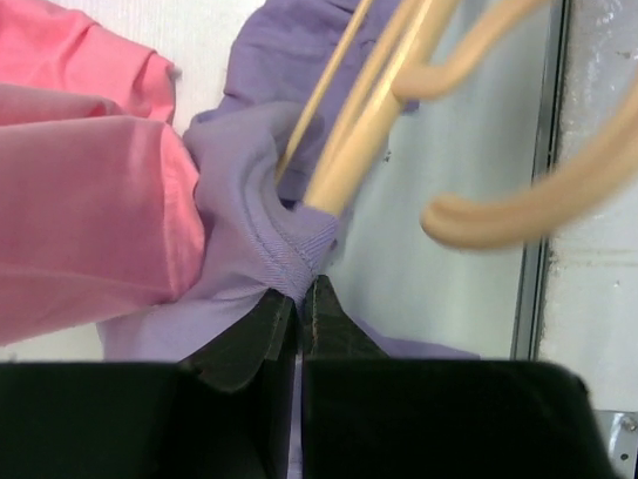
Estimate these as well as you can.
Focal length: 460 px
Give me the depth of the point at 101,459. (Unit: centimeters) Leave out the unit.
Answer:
3.1
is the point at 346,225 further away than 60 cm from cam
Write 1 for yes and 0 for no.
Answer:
0
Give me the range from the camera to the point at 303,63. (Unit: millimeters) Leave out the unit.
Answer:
335
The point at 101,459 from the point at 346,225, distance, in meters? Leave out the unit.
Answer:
0.349
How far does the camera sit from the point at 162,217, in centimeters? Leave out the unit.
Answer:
21.4
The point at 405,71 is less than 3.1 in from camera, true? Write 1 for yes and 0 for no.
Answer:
0
